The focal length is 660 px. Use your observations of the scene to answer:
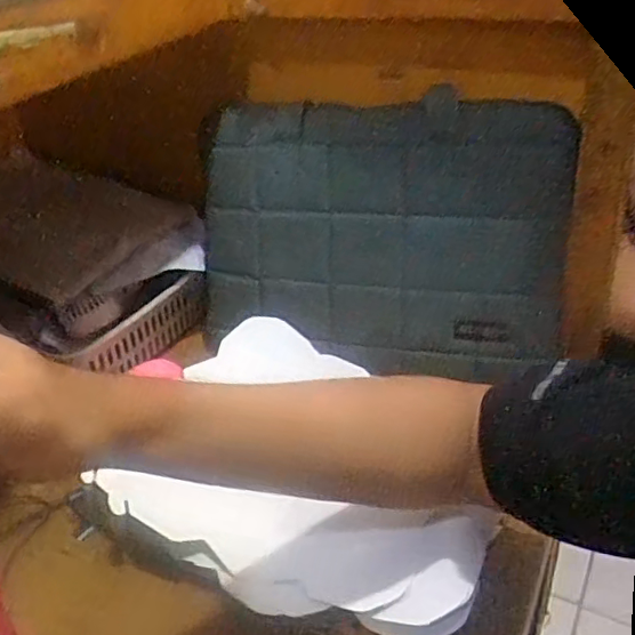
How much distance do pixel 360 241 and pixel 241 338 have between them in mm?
154

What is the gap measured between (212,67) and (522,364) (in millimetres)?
401

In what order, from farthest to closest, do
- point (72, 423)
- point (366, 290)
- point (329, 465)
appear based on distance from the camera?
1. point (366, 290)
2. point (329, 465)
3. point (72, 423)

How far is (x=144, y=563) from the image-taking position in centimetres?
54.0

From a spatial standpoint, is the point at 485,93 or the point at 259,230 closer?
the point at 485,93

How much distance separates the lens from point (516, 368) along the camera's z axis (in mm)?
632

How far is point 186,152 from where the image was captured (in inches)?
25.63

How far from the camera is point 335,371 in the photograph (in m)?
0.681

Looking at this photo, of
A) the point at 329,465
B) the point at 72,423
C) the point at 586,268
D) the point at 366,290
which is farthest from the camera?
the point at 366,290

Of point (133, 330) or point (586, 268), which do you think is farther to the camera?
point (133, 330)

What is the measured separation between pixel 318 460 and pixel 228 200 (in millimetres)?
373

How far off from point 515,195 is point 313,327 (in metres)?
0.236

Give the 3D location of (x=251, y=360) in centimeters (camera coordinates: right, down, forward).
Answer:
(-6.6, 4.3, 66.4)

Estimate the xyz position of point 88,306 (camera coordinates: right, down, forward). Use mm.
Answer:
(-232, -11, 668)

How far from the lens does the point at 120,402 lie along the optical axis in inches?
11.13

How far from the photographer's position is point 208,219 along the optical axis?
697mm

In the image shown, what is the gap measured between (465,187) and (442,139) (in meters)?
0.048

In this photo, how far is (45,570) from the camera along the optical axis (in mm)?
553

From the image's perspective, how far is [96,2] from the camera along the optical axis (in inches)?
19.26

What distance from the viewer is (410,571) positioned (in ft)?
1.516

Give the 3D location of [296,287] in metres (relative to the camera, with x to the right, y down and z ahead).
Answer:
(-0.021, -0.031, 0.669)

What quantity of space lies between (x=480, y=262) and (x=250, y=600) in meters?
0.348
